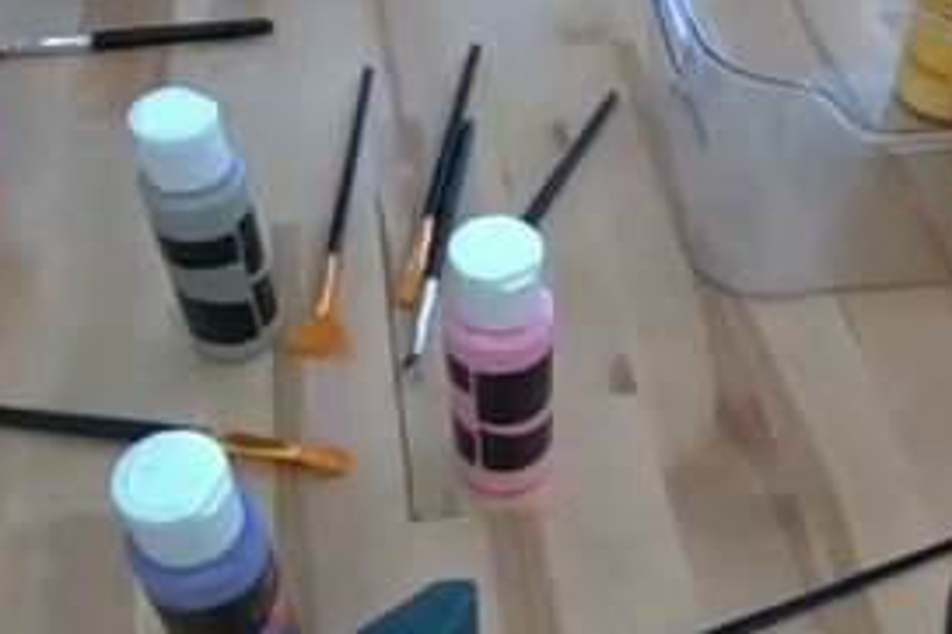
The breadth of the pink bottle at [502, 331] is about 3.1 cm.
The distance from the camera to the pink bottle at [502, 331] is 32.8 cm.
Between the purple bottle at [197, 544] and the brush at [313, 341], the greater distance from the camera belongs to the brush.
